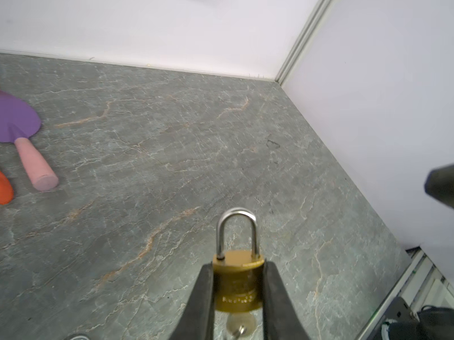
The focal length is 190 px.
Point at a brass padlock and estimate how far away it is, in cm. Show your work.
Position in the image: (237, 266)
Endpoints: (212, 260), (264, 260)
Size in pixels = 264 − 212 = 52 px
Real size ≈ 2.5 cm
Depth = focal length × real size ÷ size in pixels = 190 × 2.5 ÷ 52 = 9.1 cm
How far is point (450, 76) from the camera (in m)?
0.450
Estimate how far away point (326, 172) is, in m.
0.575
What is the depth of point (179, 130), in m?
0.446
